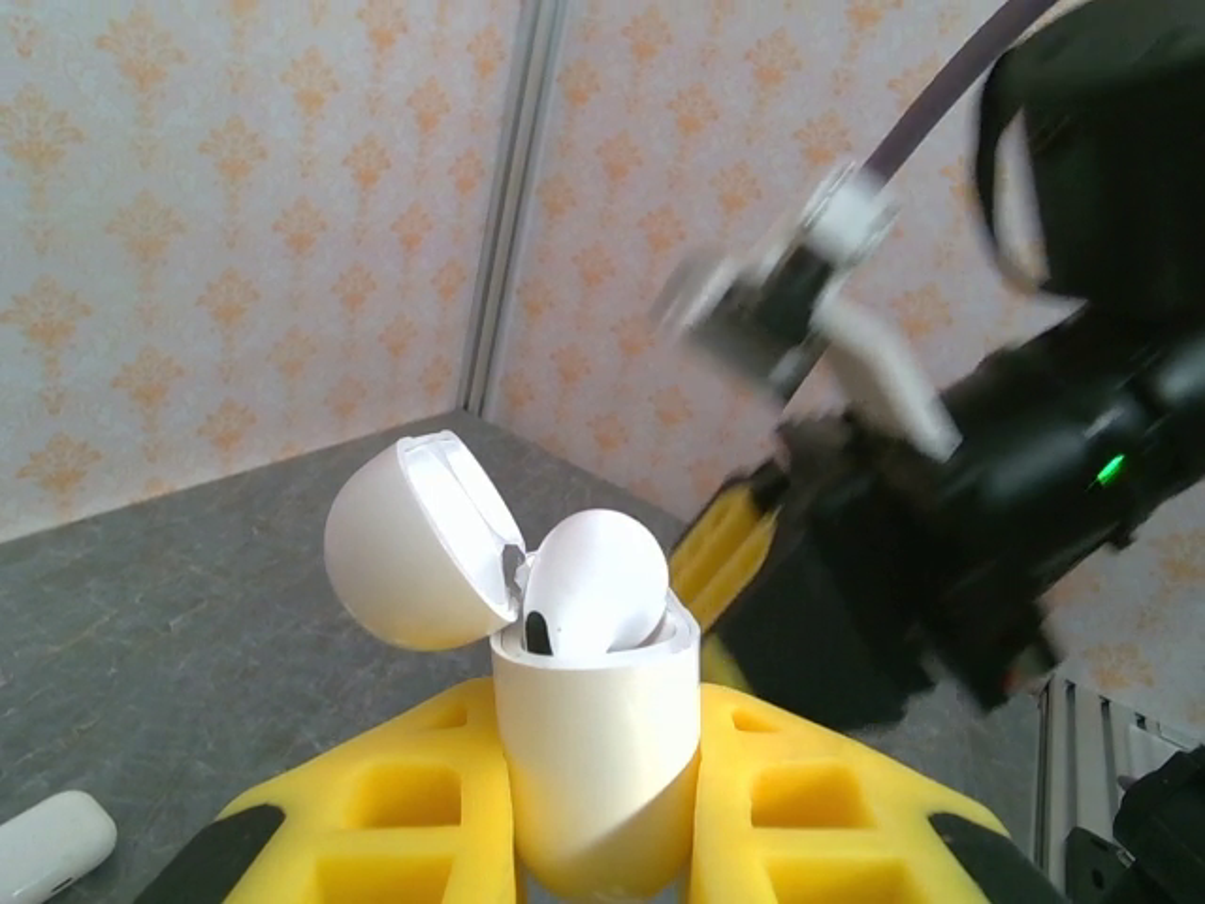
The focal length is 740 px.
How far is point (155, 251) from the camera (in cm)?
58.0
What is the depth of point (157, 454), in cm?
64.7
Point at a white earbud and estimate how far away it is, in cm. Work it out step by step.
Position in the image: (595, 588)
Edges: (524, 584), (667, 584)
Apparent span = 667 − 524 = 143 px
Physical span ≈ 1.6 cm
Depth = focal length × physical span ÷ apparent span = 740 × 1.6 ÷ 143 = 8.3 cm
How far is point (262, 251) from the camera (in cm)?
66.0
